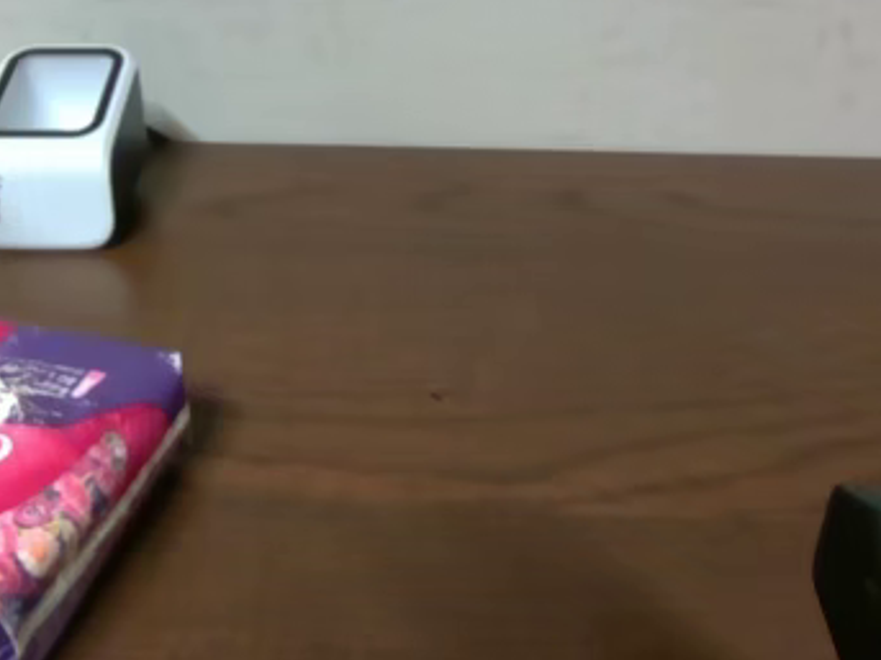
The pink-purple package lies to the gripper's left.
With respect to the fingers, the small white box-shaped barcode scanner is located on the left.
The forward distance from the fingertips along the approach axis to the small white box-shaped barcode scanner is 37 cm.
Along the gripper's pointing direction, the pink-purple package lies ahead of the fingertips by 15 cm.
